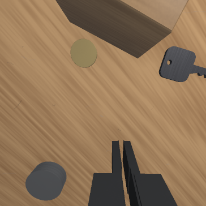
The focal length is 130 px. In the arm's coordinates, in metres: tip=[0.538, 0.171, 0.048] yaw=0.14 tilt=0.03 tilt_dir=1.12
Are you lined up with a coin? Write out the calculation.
Coin: at (84, 53)
Spot straight below the gripper: (119, 145)
Error right in the picture ≈ -0.032 m
Error up in the picture ≈ 0.083 m
Picture right, in the arm's axes = (cos(yaw), sin(yaw)) = (cos(0.14), sin(0.14)) = (0.990, 0.140)
Picture up, in the arm's axes = (-sin(yaw), cos(yaw)) = (-0.140, 0.990)
Move = error right * picture right + error up * picture up = -0.032 * (0.990, 0.140) + 0.083 * (-0.140, 0.990) = (-0.043, 0.078) m
New position = tip + move = (0.538, 0.171) + (-0.043, 0.078) = (0.495, 0.249) m
Distance to move = sqrt((-0.043)^2 + 0.078^2) = 0.089 m
Lined up (within 0.02 m)? 0.089 >= 0.02, so no
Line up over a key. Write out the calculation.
Key: at (180, 65)
Spot straight below the gripper: (119, 145)
Error right in the picture ≈ 0.048 m
Error up in the picture ≈ 0.074 m
Picture right, in the arm's axes = (cos(yaw), sin(yaw)) = (cos(0.14), sin(0.14)) = (0.990, 0.140)
Picture up, in the arm's axes = (-sin(yaw), cos(yaw)) = (-0.140, 0.990)
Move = error right * picture right + error up * picture up = 0.048 * (0.990, 0.140) + 0.074 * (-0.140, 0.990) = (0.037, 0.080) m
New position = tip + move = (0.538, 0.171) + (0.037, 0.080) = (0.575, 0.251) m
Distance to move = sqrt(0.037^2 + 0.080^2) = 0.088 m
Lined up already (within 0.02 m)? 0.088 >= 0.02, so no
